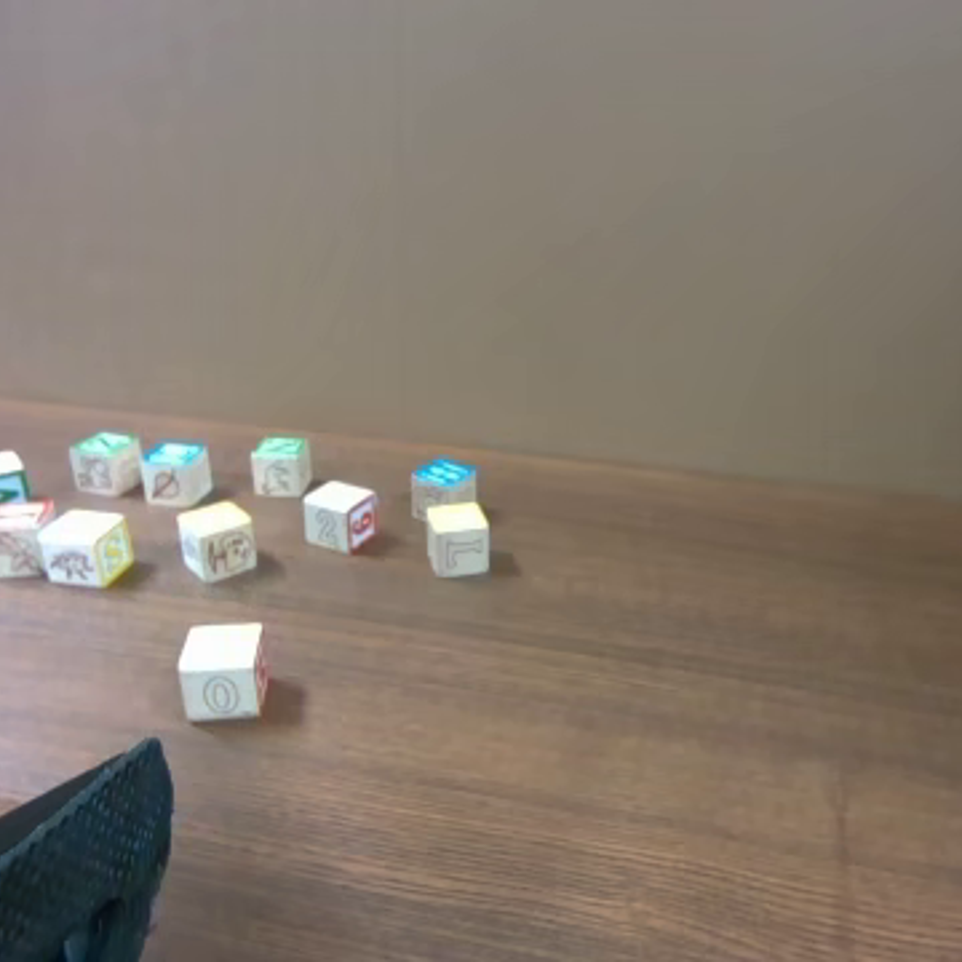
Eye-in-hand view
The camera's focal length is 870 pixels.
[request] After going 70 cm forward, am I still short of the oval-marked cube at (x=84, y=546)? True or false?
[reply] False.
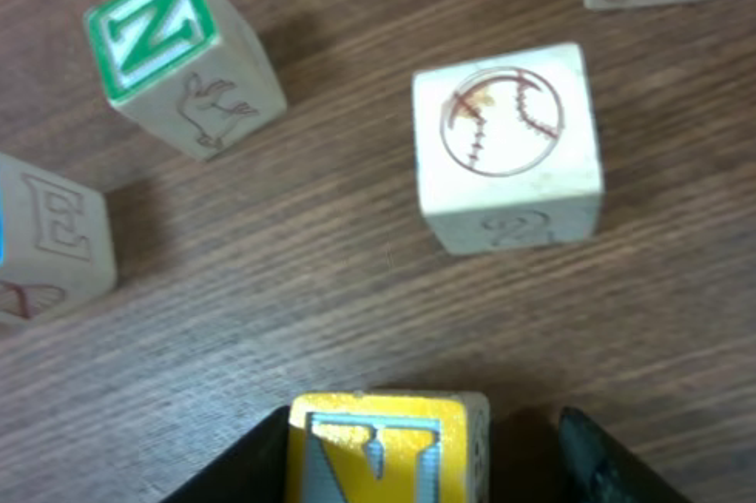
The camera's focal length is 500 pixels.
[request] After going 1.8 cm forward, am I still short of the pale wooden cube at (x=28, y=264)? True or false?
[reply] True.
